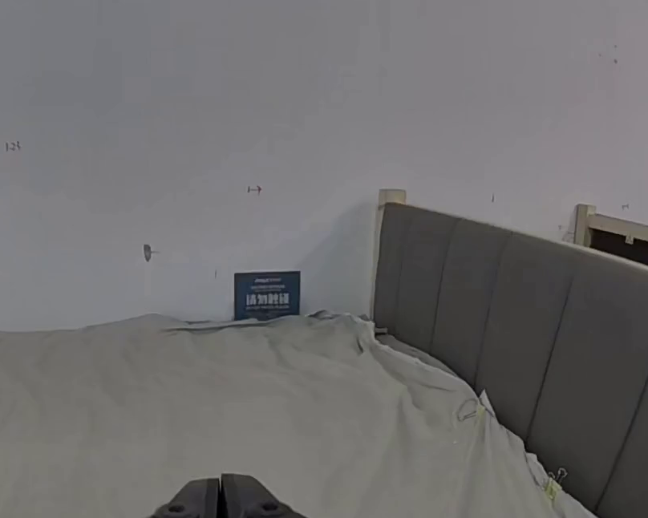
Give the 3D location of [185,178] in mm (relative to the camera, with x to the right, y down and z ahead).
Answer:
(-337, -203, 1080)

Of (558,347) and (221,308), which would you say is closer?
(558,347)

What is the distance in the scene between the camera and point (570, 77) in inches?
55.18

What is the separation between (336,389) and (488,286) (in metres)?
0.308

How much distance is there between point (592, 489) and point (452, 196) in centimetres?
98.1

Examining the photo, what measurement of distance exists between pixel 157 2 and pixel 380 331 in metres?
0.966

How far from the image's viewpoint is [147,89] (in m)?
1.005

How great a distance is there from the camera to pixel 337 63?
1145mm

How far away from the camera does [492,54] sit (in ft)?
4.221

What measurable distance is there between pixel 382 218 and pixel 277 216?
27.1 centimetres

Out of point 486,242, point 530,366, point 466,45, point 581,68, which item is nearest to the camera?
point 530,366

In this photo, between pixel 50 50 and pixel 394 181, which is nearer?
pixel 50 50

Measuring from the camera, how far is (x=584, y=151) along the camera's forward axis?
147.9 centimetres

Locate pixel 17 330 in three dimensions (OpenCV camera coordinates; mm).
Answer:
(-797, 186, 997)

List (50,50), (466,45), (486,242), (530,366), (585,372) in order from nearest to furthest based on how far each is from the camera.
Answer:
(585,372) < (530,366) < (486,242) < (50,50) < (466,45)

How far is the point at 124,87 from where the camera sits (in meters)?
0.986

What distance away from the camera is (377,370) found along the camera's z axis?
0.813 metres

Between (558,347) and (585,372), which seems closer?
(585,372)

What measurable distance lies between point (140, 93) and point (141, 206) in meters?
0.283

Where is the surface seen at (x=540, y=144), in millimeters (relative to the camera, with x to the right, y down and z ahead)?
(732, -377, 1407)

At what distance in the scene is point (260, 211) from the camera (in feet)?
3.800

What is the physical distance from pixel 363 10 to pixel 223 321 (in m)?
0.930

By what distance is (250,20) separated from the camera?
3.450 ft
